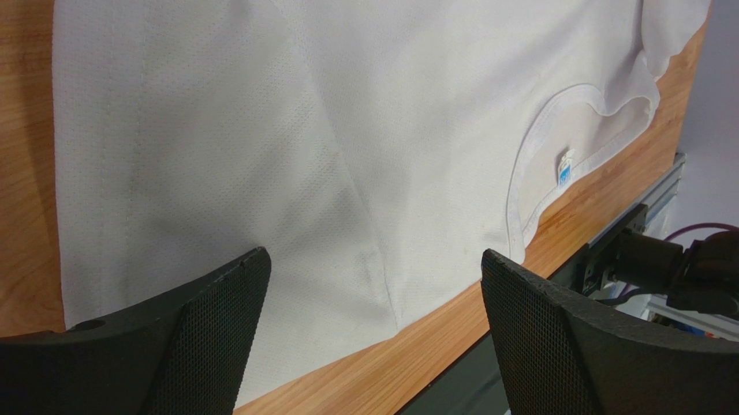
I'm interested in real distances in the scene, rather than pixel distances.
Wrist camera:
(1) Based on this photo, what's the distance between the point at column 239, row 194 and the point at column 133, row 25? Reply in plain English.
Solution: roughly 6.1 centimeters
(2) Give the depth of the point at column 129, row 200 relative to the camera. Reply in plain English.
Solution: About 11.7 centimeters from the camera.
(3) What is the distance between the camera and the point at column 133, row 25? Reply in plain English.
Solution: It's 10.6 centimeters away.
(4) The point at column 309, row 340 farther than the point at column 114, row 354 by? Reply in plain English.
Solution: Approximately 11.9 centimeters.
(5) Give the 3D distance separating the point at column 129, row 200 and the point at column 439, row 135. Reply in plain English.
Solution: I'd say 14.8 centimeters.
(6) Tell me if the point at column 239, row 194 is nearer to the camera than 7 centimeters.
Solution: Nope.
